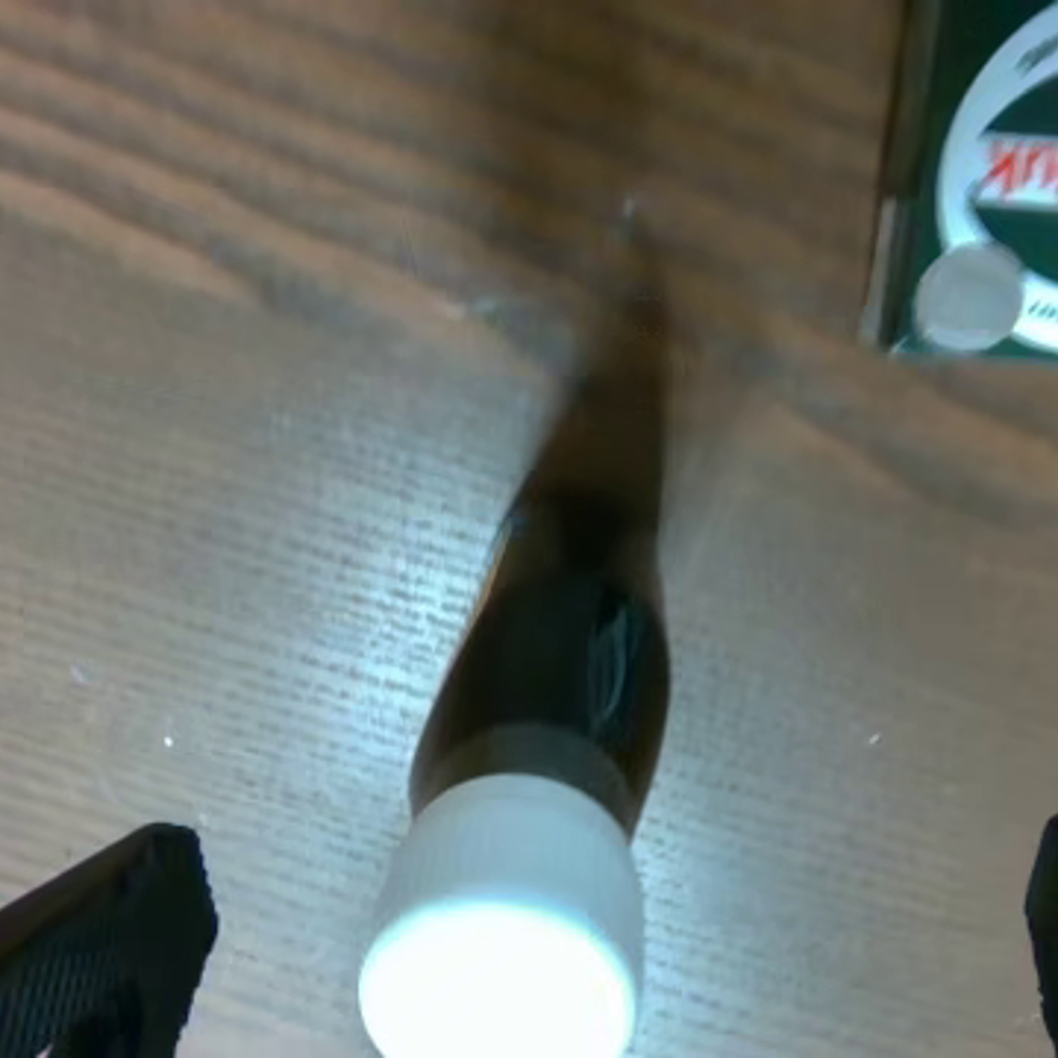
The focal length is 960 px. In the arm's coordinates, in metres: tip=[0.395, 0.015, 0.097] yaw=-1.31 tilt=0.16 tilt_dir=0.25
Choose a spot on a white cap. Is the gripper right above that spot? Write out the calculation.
White cap: at (501, 974)
Where the gripper would land: (586, 822)
Offset right in the picture ≈ -0.008 m
Offset up in the picture ≈ -0.010 m
Picture right, in the arm's axes = (cos(yaw), sin(yaw)) = (cos(-1.31), sin(-1.31)) = (0.258, -0.966)
Picture up, in the arm's axes = (-sin(yaw), cos(yaw)) = (0.966, 0.258)
Move = offset right * picture right + offset up * picture up = -0.008 * (0.258, -0.966) + (-0.010) * (0.966, 0.258) = (-0.012, 0.005) m
New position = tip + move = (0.395, 0.015) + (-0.012, 0.005) = (0.383, 0.020) m
Distance to move = sqrt((-0.012)^2 + 0.005^2) = 0.013 m
Lined up (within 0.02 m)? 0.013 < 0.02, so yes
